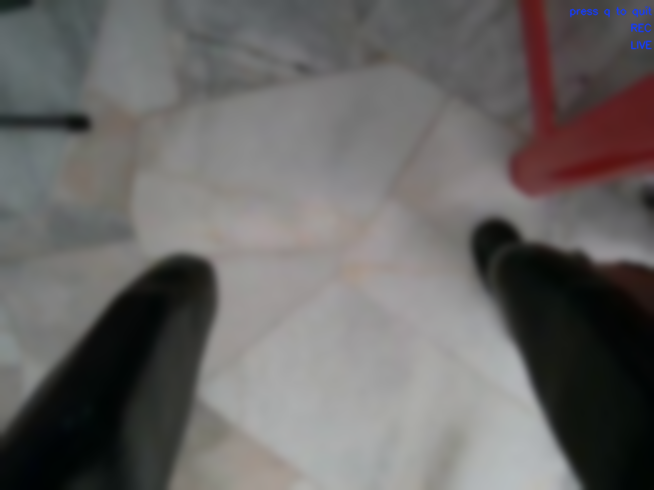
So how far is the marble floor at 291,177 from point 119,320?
60.7 centimetres.
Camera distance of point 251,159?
67.3 centimetres.
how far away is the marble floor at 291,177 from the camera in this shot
66.4 centimetres.
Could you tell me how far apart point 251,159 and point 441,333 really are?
38.4 centimetres.
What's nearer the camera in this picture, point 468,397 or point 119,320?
Point 119,320.
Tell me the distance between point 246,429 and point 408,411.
27.1 centimetres.
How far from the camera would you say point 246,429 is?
73.7 centimetres.
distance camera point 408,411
67.5 centimetres.
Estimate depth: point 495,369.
64.1 centimetres.
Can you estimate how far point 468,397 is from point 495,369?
5.8 centimetres.
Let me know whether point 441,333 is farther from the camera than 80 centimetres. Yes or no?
No.
